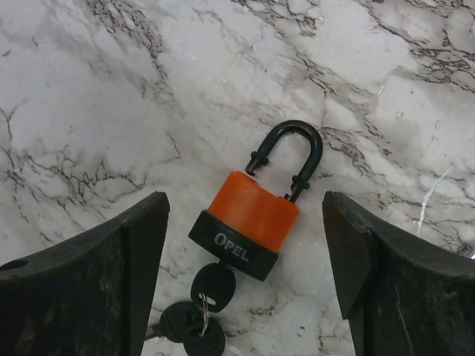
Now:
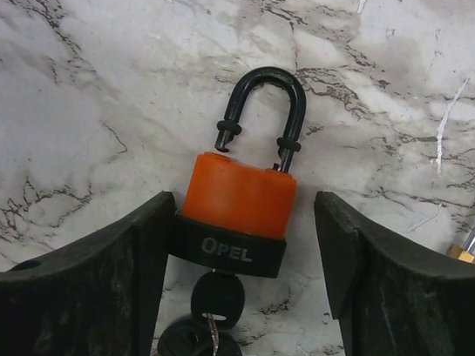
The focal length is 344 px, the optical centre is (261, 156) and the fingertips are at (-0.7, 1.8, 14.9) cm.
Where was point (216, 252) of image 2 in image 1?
[224, 246]
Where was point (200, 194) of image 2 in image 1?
[225, 200]
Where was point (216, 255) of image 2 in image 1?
[223, 248]
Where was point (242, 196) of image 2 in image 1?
[254, 210]
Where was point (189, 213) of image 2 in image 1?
[213, 212]
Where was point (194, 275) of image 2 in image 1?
[202, 263]
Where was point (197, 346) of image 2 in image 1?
[191, 324]
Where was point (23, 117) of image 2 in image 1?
[112, 116]
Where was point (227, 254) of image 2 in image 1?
[231, 250]
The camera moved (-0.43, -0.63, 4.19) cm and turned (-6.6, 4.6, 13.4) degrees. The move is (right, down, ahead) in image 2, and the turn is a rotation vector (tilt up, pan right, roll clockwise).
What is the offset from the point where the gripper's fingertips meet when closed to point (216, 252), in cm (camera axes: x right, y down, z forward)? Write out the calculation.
In image 1: (224, 246)
Lens distortion: small
Without the rotation = (224, 246) rotated by (6.6, -4.6, -13.4) degrees = (214, 215)
Shift in y = 215 - 252 = -37 px
Pixels from centre = 215 - 156 = 59 px
Depth = (focal length * move down - pixels from centre * move ahead) / shift = (344 * (-0.63) - 59 * 4.19) / (-37) = (-216.72 - 247.21) / (-37) = -463.93 / (-37) = 12.5 cm
Right of the camera = (x - centre x) * depth / focal length = (216 - 261) * 12.5 / 344 = -1.6 cm
Down from the camera = (y - centre y) * depth / focal length = (252 - 156) * 12.5 / 344 = 3.5 cm
From the fingertips = (right, down, depth) - fingertips = (-1.6, 3.5, 12.5) - (-0.7, 1.8, 14.9) = (-0.9, 1.7, -2.4) cm
Between the fingers? maybe
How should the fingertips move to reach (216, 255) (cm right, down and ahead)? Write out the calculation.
In image 1: (223, 248)
Lens distortion: small
Without the rotation = (223, 248) rotated by (6.6, -4.6, -13.4) degrees = (214, 217)
Shift in y = 217 - 255 = -38 px
Pixels from centre = 217 - 156 = 61 px
Depth = (focal length * move down - pixels from centre * move ahead) / shift = (344 * (-0.63) - 61 * 4.19) / (-38) = (-216.72 - 255.59) / (-38) = -472.31 / (-38) = 12.4 cm
Right of the camera = (x - centre x) * depth / focal length = (216 - 261) * 12.4 / 344 = -1.6 cm
Down from the camera = (y - centre y) * depth / focal length = (255 - 156) * 12.4 / 344 = 3.6 cm
From the fingertips = (right, down, depth) - fingertips = (-1.6, 3.6, 12.4) - (-0.7, 1.8, 14.9) = (-0.9, 1.8, -2.5) cm
Between the fingers? maybe
